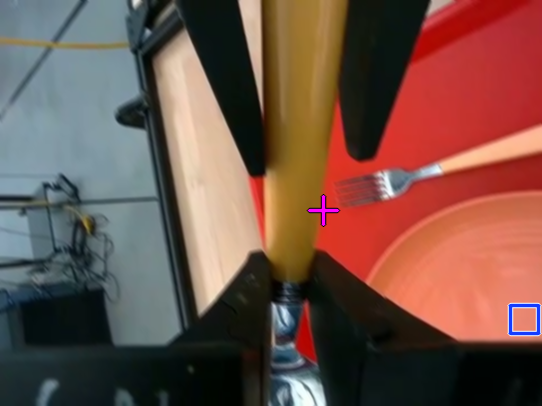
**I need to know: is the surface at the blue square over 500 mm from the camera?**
No.

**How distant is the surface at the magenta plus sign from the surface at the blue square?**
Approximately 180 mm.

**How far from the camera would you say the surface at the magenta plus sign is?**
361 mm, roughly.

